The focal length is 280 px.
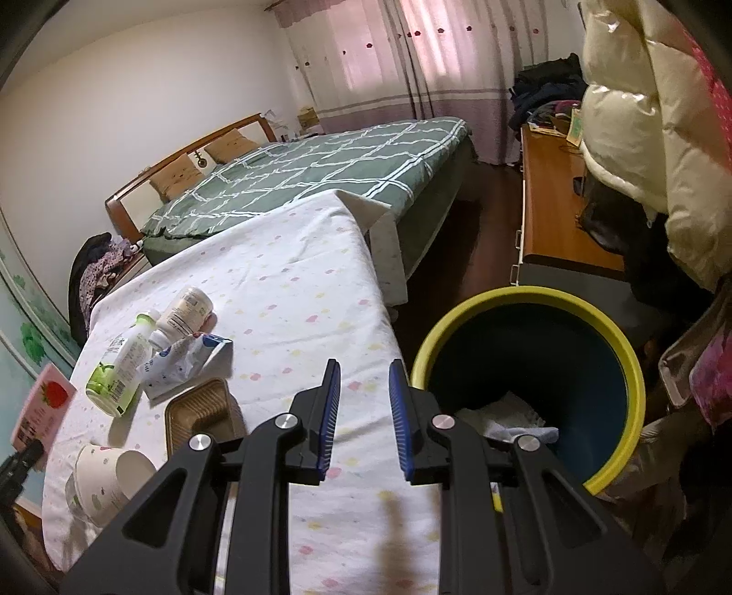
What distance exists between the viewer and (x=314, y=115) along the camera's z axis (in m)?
2.92

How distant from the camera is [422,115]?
2382mm

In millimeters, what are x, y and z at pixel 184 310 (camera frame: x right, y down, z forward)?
(-197, 12, 265)

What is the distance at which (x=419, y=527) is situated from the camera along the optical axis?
116 millimetres

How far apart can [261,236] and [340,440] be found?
33.6 centimetres

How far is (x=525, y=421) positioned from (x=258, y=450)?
381 mm

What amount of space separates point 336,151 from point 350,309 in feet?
5.41

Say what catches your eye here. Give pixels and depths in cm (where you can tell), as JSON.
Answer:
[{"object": "yellow-rimmed bin", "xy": [531, 300], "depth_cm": 27.5}, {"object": "white bottle", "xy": [183, 314], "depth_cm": 26.3}, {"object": "crumpled wrapper", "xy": [188, 362], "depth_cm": 23.4}, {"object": "brown tray", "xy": [201, 414], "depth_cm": 18.9}, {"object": "wooden desk", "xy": [554, 215], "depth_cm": 58.2}, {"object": "green bottle", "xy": [121, 371]}]

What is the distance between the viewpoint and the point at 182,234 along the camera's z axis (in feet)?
4.31

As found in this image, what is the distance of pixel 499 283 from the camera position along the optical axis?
4.321ft

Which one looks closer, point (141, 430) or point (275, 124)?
point (141, 430)

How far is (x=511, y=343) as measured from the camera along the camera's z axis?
305 mm

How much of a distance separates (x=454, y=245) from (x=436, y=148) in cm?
62.5

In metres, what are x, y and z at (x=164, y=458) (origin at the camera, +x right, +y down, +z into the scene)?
(-0.179, 0.144, 0.175)

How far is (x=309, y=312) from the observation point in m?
0.27

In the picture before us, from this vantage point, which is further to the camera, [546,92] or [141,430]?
[546,92]

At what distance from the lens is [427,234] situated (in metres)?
1.19

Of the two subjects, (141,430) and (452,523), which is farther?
(141,430)
